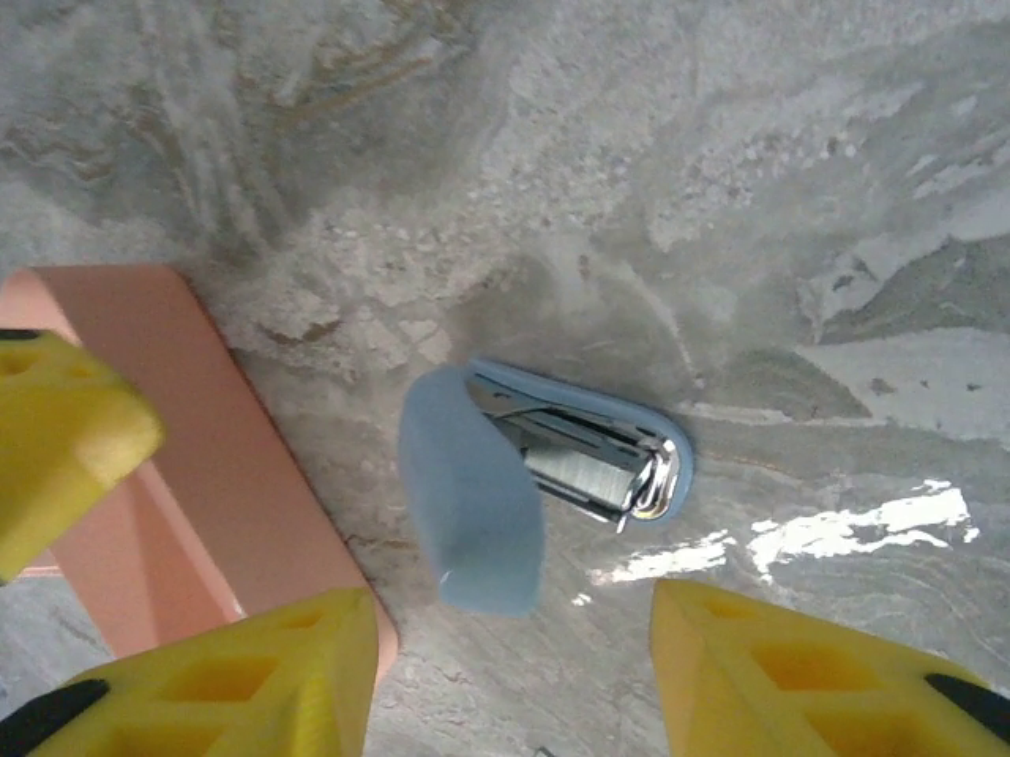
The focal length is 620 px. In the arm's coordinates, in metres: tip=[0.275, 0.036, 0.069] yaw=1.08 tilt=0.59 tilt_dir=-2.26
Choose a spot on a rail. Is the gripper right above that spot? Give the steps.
Rail: pixel (586, 473)
Spot straight below the gripper: (549, 574)
Gap right in the image ≈ -0.011 m (measured in the arm's xy plane; from this camera angle, the point appears right of the landing spot)
Gap up in the image ≈ 0.000 m
Image right, in the arm's axes = (cos(yaw), sin(yaw)) = (cos(1.08), sin(1.08)) = (0.471, 0.882)
Image up, in the arm's axes = (-sin(yaw), cos(yaw)) = (-0.882, 0.471)
Move = gap right · image right + gap up · image up = -0.011 · (0.471, 0.882) + 0.000 · (-0.882, 0.471) = (-0.005, -0.010) m
Goal = tip + move = (0.275, 0.036) + (-0.005, -0.010) = (0.270, 0.026) m
Length of the move = √((-0.005)² + (-0.010)²) = 0.011 m
Lined up (within 0.02 m)? 0.011 < 0.02, so yes
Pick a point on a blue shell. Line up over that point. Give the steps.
Blue shell: pixel (471, 503)
Spot straight below the gripper: (549, 574)
Gap right in the image ≈ -0.014 m
Gap up in the image ≈ 0.011 m
Image right, in the arm's axes = (cos(yaw), sin(yaw)) = (cos(1.08), sin(1.08)) = (0.471, 0.882)
Image up, in the arm's axes = (-sin(yaw), cos(yaw)) = (-0.882, 0.471)
Move = gap right · image right + gap up · image up = -0.014 · (0.471, 0.882) + 0.011 · (-0.882, 0.471) = (-0.016, -0.007) m
Goal = tip + move = (0.275, 0.036) + (-0.016, -0.007) = (0.259, 0.029) m
Length of the move = √((-0.016)² + (-0.007)²) = 0.017 m
Lined up to begin with (within 0.02 m)? 0.017 < 0.02, so yes
